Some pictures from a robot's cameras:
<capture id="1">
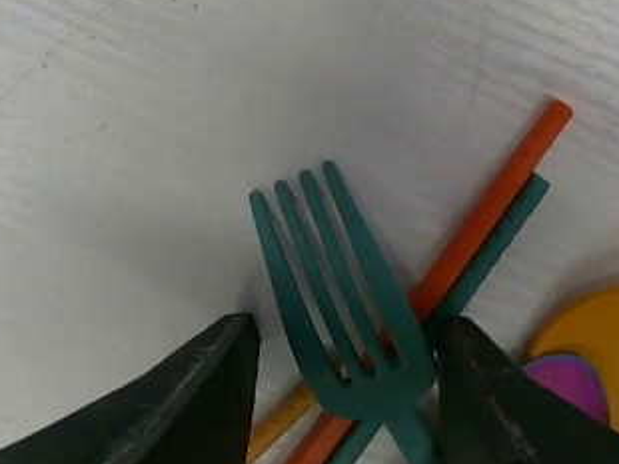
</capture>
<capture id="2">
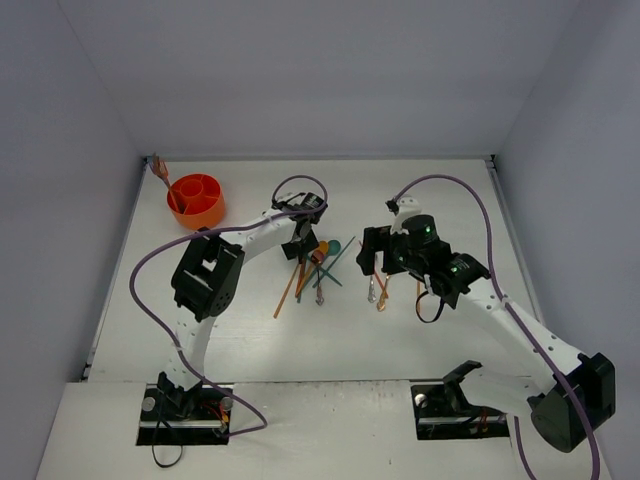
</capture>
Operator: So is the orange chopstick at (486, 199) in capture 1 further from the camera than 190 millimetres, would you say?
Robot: No.
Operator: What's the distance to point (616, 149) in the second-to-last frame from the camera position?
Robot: About 138 millimetres.
